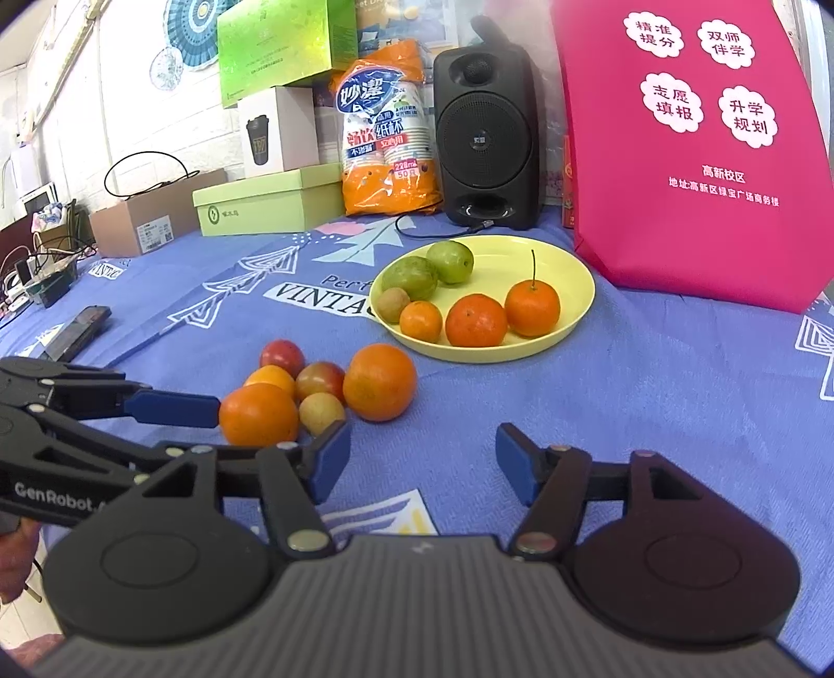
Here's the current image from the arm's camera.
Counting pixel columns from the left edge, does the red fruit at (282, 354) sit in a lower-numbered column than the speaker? yes
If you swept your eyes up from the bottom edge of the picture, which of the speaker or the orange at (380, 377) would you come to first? the orange
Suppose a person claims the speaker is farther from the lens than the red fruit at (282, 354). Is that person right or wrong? right
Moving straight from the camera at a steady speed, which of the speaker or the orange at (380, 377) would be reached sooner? the orange
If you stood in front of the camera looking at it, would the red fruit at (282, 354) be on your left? no
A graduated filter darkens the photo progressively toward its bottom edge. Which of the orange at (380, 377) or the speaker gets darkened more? the orange
